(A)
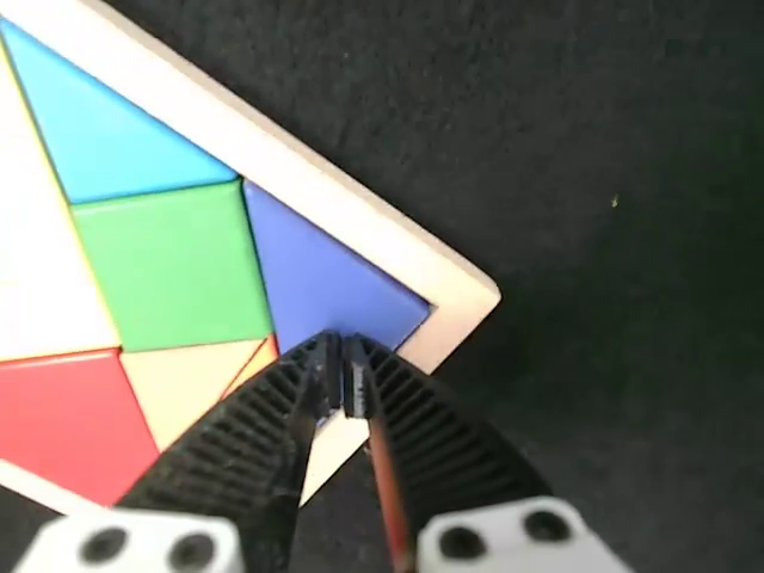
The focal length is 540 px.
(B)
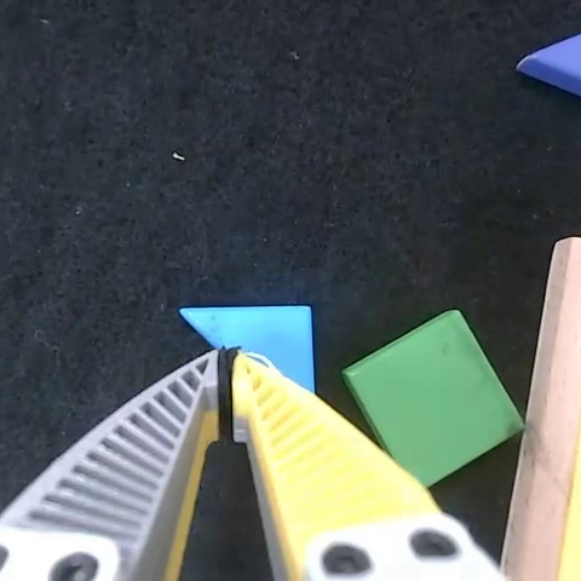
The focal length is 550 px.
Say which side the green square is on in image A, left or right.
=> left
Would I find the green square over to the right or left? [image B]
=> right
